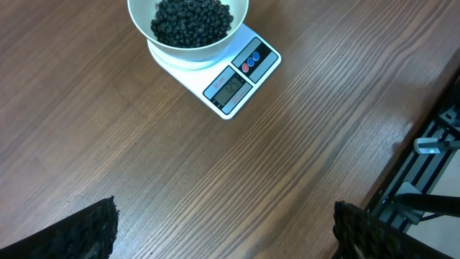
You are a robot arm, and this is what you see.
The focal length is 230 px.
Input: Please say if the bowl seen at column 188, row 53 is on the left or right of the tool.
Output: Left.
Input: Suppose you drive the end effector forward by 60 centimeters. Would you still come up short of the bowl seen at column 188, row 53? Yes or no?
Output: No.
Input: From the end effector's own viewpoint, up or down to point at the bowl seen at column 188, row 53?
Output: Up.
